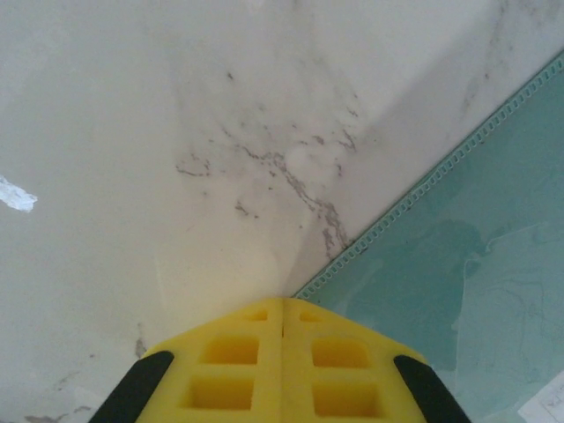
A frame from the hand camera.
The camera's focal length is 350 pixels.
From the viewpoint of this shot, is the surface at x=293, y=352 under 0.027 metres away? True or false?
false
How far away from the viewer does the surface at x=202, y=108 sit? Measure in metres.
0.065
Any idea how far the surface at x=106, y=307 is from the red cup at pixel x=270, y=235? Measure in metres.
not in the image
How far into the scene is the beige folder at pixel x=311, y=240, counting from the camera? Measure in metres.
not in this picture
